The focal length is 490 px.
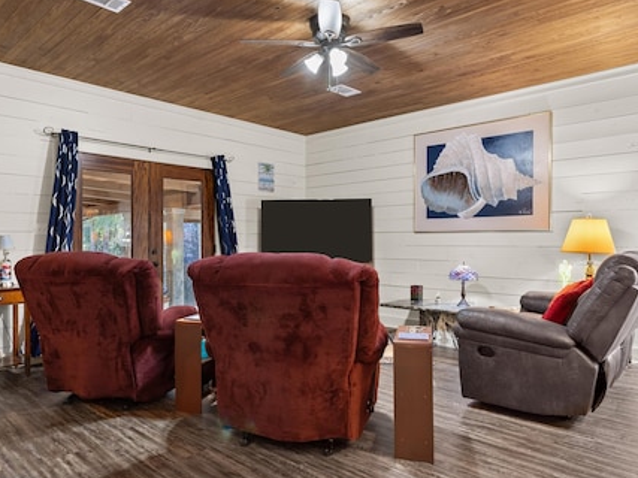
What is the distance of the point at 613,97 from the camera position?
183 inches

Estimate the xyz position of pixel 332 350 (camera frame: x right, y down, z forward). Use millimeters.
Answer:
(61, 555, 2449)

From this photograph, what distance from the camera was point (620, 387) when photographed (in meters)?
3.86

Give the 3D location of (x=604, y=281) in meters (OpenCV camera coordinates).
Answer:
(1.62, 0.25, 2.95)

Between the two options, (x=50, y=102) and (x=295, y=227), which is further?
(x=295, y=227)

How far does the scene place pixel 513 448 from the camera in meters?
2.75

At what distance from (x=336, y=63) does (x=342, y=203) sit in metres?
2.84

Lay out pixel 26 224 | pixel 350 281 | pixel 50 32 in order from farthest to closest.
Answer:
pixel 26 224 → pixel 50 32 → pixel 350 281

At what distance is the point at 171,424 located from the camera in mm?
2916

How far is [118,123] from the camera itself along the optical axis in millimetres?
4978

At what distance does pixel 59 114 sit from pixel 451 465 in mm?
4391

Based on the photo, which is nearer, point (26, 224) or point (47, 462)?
point (47, 462)

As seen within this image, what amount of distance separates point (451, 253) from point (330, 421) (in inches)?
137

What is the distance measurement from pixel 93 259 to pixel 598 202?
172 inches

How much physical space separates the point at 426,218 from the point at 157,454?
414 cm

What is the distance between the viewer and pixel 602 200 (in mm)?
4717

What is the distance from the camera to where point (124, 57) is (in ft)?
13.2

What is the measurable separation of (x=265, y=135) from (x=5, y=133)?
3189mm

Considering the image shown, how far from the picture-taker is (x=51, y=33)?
11.6 feet

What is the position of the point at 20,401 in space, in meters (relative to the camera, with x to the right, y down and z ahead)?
(-2.11, 1.14, 3.28)

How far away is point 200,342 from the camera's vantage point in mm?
3106

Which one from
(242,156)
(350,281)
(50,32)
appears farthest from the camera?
(242,156)

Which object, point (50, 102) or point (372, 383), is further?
point (50, 102)
